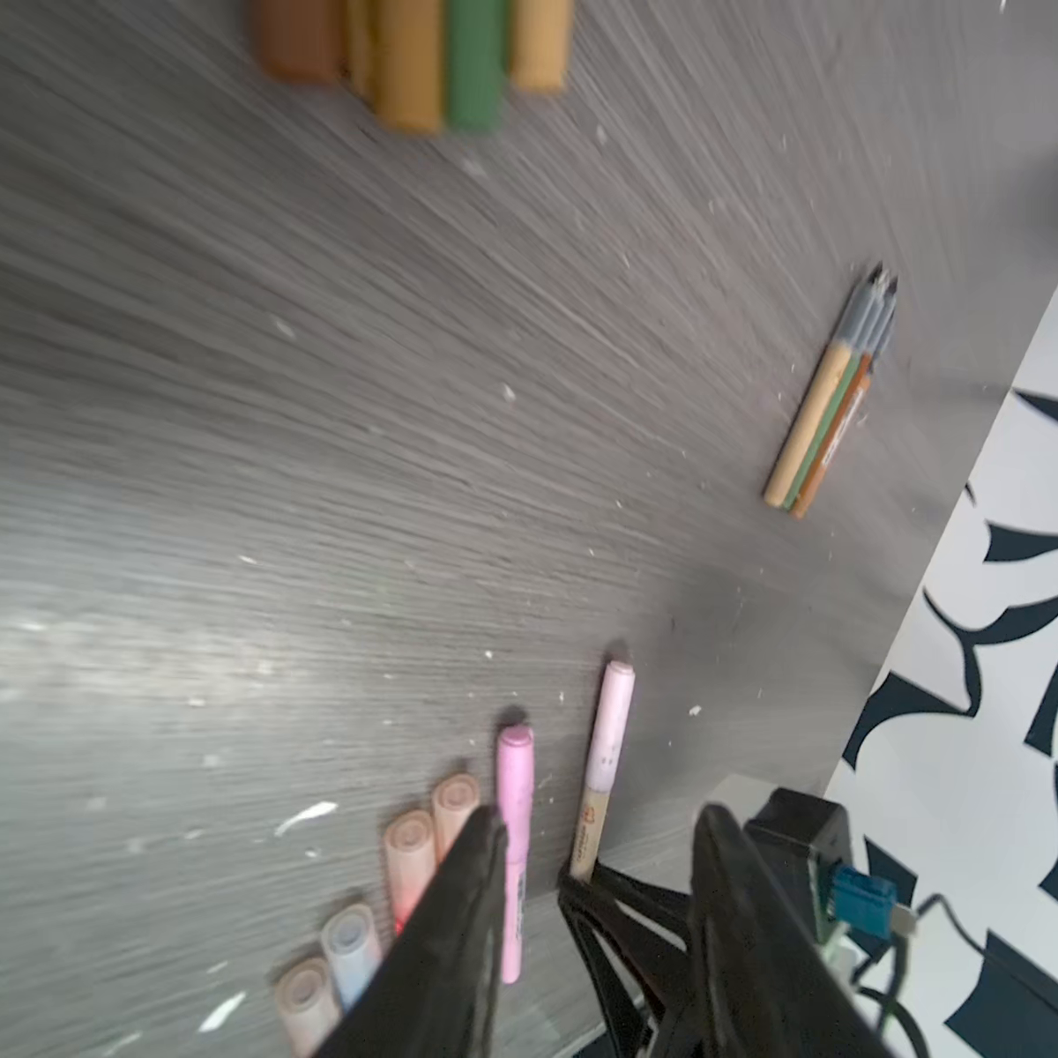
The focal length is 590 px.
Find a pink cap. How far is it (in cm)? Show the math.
Pixel: (616, 681)
Edges: (596, 791), (622, 661)
Span in pixels = sqrt((622 - 596)^2 + (791 - 661)^2) = 133 px
Physical span ≈ 6.0 cm
Depth = focal length * physical span / span in pixels = 590 * 6.0 / 133 = 26.6 cm
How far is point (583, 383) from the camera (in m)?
0.19
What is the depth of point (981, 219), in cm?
39.5
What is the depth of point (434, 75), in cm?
11.8
